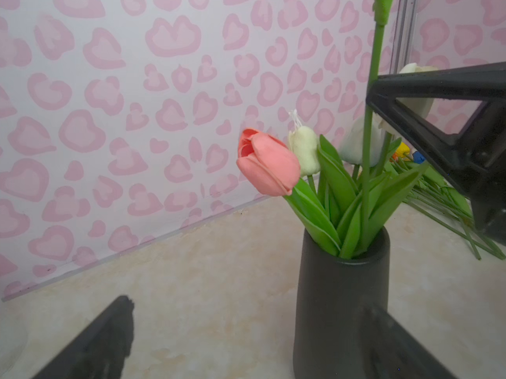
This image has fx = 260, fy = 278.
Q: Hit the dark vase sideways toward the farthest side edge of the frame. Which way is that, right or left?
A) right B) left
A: B)
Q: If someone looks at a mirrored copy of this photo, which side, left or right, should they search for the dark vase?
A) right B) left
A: B)
